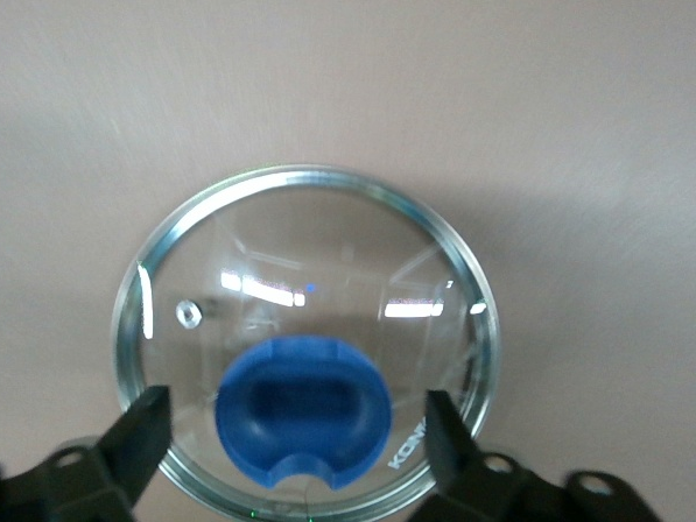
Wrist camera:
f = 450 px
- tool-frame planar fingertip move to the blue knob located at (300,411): 0.1 cm right, 0.5 cm up
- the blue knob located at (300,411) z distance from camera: 15.8 cm
